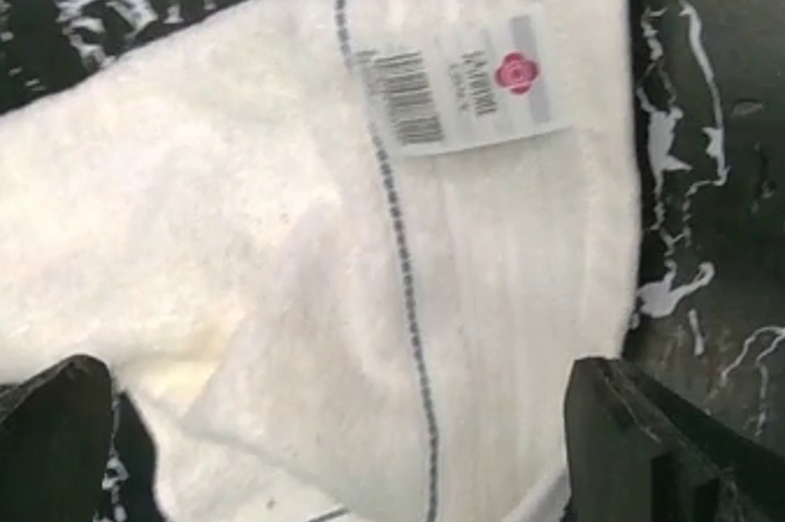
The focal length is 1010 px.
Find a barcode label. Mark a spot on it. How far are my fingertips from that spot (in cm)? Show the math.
Where the fingertips would meet: pixel (335, 377), depth ≈ 14.9 cm
Barcode label: pixel (461, 89), depth ≈ 23.5 cm
Forward = object depth - fingertip depth = 23.5 - 14.9 = 8.6 cm
Right of the fingertips ≈ 2.4 cm
Down from the fingertips ≈ -5.7 cm
Straight-line distance = sqrt(forward^2 + right^2 + down^2) = sqrt(8.6^2 + 2.4^2 + (-5.7)^2) = 10.6 cm
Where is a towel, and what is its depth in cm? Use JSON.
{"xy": [305, 216], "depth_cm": 27.2}
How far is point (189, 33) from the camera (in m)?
0.28
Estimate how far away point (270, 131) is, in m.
0.28
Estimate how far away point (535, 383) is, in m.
0.26
